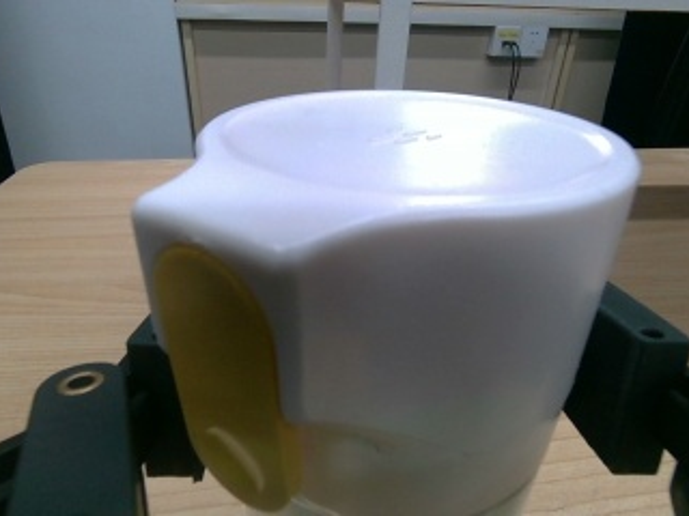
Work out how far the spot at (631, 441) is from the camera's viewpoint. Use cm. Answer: I'd estimate 7.6 cm.
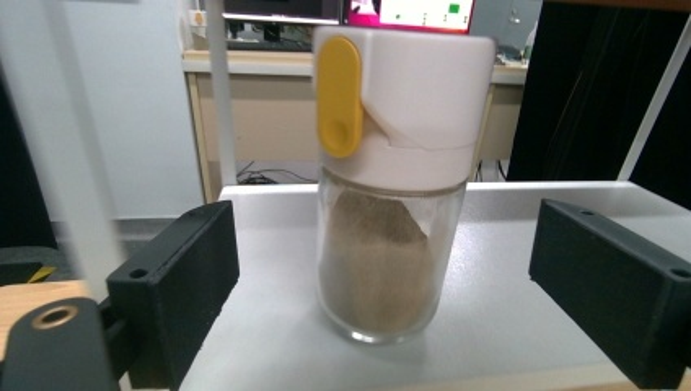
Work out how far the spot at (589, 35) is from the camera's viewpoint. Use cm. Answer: I'd estimate 118.4 cm.
